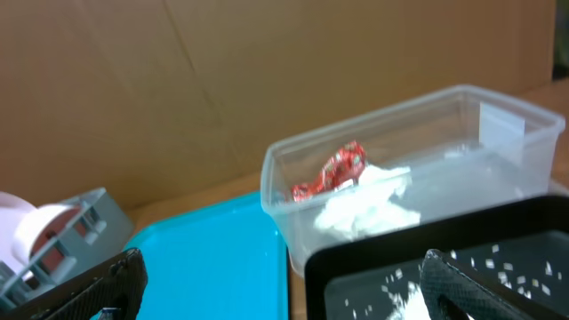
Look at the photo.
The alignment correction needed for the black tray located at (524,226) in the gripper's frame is 24.4 centimeters to the right and 11.0 centimeters down.
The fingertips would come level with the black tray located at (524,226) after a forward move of 16.4 centimeters.
